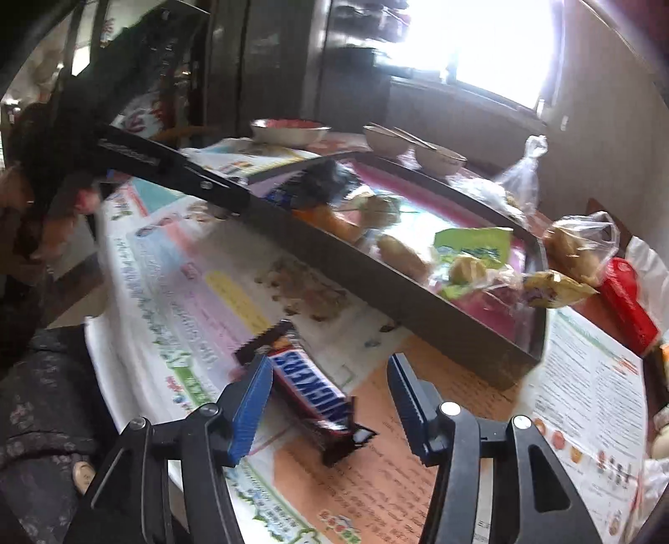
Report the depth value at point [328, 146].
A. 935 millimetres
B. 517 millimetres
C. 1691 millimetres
B. 517 millimetres
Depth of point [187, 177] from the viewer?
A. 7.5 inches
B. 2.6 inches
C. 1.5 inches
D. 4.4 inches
D. 4.4 inches
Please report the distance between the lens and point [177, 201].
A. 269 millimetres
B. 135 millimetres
A. 269 millimetres
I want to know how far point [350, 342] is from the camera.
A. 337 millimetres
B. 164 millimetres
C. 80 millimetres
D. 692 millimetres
B. 164 millimetres
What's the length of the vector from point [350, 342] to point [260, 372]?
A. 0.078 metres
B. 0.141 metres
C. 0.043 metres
A. 0.078 metres
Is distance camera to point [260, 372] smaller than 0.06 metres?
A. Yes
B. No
B. No
